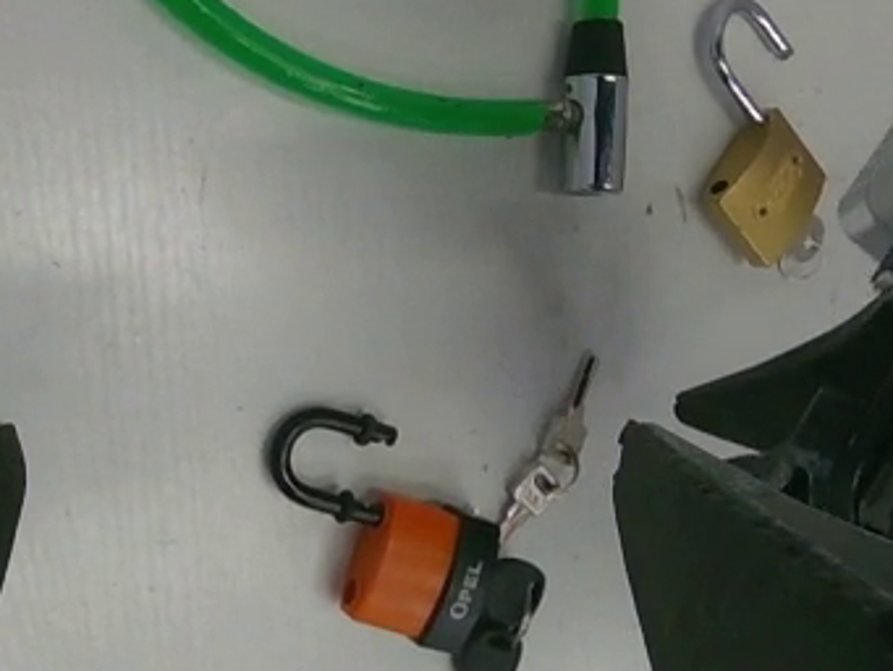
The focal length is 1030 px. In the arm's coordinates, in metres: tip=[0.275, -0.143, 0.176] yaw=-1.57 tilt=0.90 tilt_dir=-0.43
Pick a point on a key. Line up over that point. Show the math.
Key: pixel (551, 475)
Where the gripper would land: (58, 340)
Error right in the picture ≈ 0.175 m
Error up in the picture ≈ -0.056 m
Picture right, in the arm's axes = (cos(yaw), sin(yaw)) = (cos(-1.57), sin(-1.57)) = (0.001, -1.000)
Picture up, in the arm's axes = (-sin(yaw), cos(yaw)) = (1.000, 0.001)
Move = error right · picture right + error up · picture up = 0.175 · (0.001, -1.000) + (-0.056) · (1.000, 0.001) = (-0.056, -0.175) m
New position = tip + move = (0.275, -0.143) + (-0.056, -0.175) = (0.219, -0.318) m
Distance to move = √((-0.056)² + (-0.175)²) = 0.184 m
Lined up already (within 0.02 m)? 0.184 ≥ 0.02, so no
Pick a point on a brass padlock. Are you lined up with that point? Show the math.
Brass padlock: pixel (765, 182)
Where the gripper would land: (58, 340)
Error right in the picture ≈ 0.260 m
Error up in the picture ≈ 0.050 m
Picture right, in the arm's axes = (cos(yaw), sin(yaw)) = (cos(-1.57), sin(-1.57)) = (0.001, -1.000)
Picture up, in the arm's axes = (-sin(yaw), cos(yaw)) = (1.000, 0.001)
Move = error right · picture right + error up · picture up = 0.260 · (0.001, -1.000) + 0.050 · (1.000, 0.001) = (0.050, -0.260) m
New position = tip + move = (0.275, -0.143) + (0.050, -0.260) = (0.325, -0.403) m
Distance to move = √(0.050² + (-0.260)²) = 0.265 m
Lined up (within 0.02 m)? 0.265 ≥ 0.02, so no
